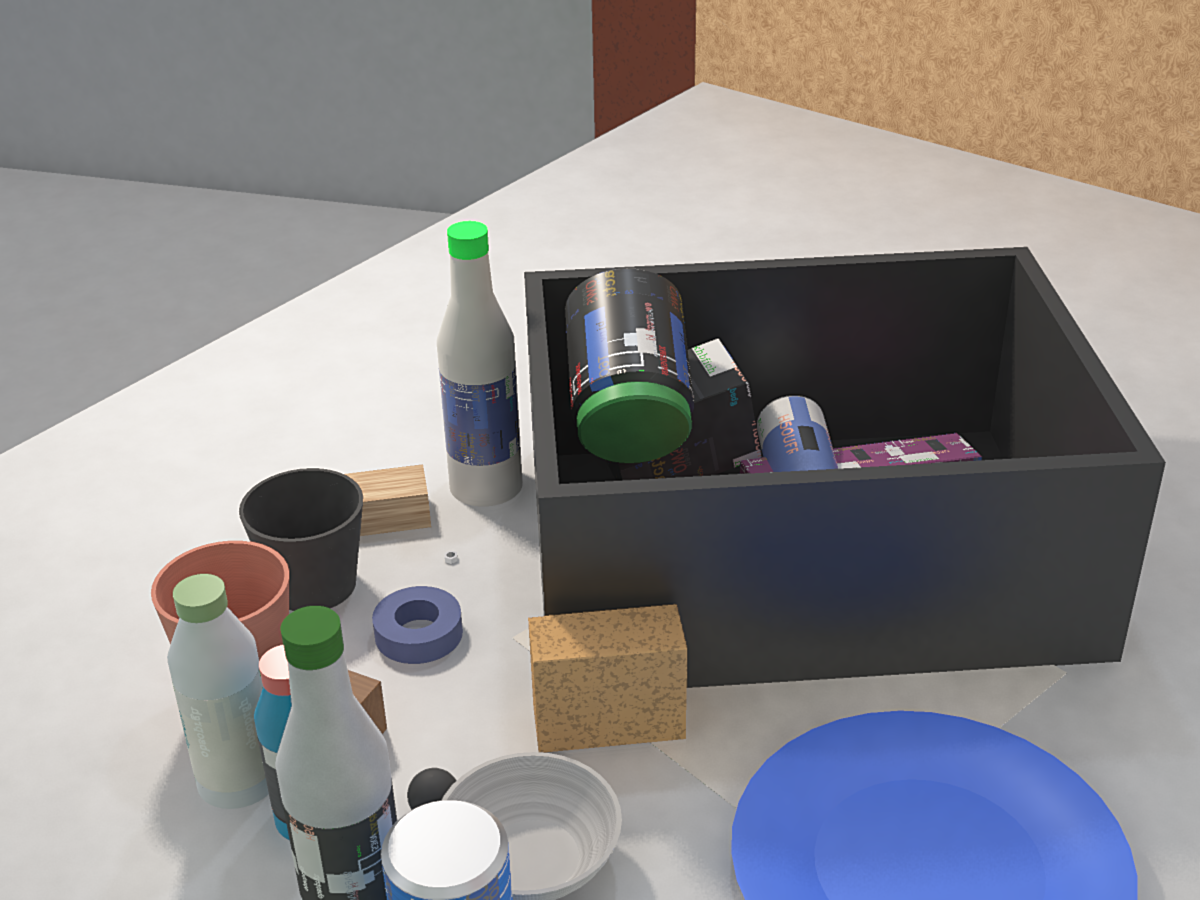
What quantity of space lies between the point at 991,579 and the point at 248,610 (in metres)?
0.504

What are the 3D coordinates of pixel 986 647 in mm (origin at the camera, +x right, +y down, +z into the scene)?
(266, 136, 1081)

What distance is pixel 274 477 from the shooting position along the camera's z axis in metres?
1.168

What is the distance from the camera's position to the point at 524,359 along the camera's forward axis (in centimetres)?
144.8

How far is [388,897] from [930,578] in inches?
16.72

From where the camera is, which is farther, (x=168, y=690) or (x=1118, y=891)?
(x=168, y=690)

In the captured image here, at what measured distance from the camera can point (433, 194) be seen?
3648mm

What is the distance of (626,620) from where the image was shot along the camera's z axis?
102.0 centimetres

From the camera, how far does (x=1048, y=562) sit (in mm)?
1042

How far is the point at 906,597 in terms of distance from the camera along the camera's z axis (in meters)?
1.050

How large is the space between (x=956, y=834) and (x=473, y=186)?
2819mm

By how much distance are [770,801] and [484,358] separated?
0.403m

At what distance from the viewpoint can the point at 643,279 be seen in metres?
1.140

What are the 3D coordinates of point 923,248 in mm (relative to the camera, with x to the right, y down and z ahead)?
(332, -207, 1614)

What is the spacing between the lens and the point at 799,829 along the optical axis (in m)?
0.966

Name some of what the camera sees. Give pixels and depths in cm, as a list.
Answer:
- bottle (217,694): 94.6 cm

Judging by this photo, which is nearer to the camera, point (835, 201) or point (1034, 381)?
point (1034, 381)

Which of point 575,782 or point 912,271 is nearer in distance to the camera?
point 575,782
